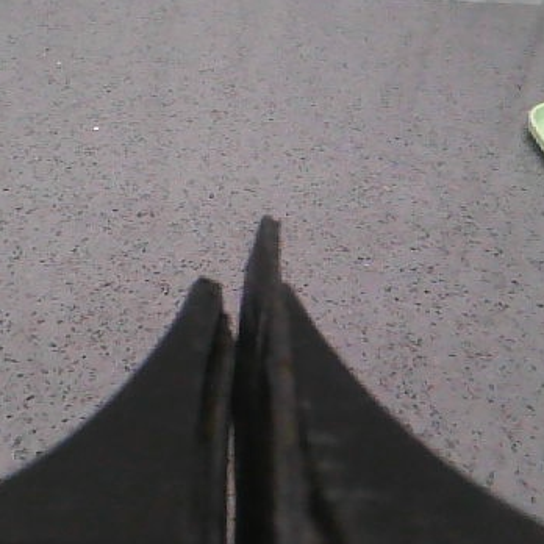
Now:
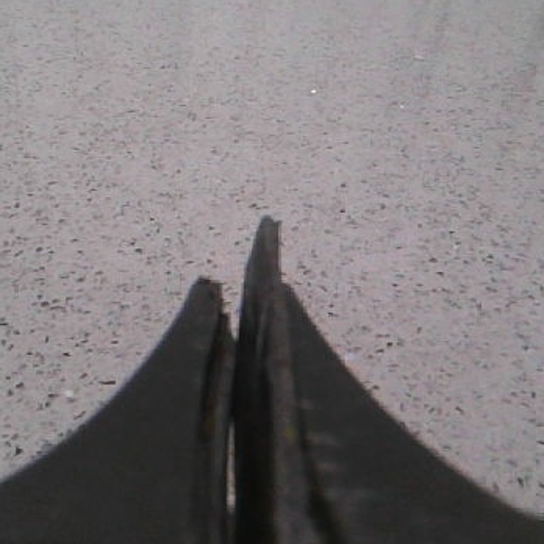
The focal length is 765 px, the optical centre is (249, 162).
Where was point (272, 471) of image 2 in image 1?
on the gripper
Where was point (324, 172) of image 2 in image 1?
hidden
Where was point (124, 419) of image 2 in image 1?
on the gripper
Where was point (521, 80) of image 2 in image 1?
[482, 219]
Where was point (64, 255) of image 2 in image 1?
hidden
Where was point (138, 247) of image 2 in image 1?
hidden
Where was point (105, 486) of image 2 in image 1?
on the gripper
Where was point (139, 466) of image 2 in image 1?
on the gripper
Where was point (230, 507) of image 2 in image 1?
moved
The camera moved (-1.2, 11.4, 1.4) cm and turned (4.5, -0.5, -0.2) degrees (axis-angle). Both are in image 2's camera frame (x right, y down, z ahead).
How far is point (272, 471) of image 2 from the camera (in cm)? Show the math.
Match in image 1: it moves with the camera, so can't triangulate
Depth ≈ 7.5 cm
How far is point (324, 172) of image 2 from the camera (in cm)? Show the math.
Match in image 1: hidden, so can't triangulate
Depth ≈ 32.0 cm
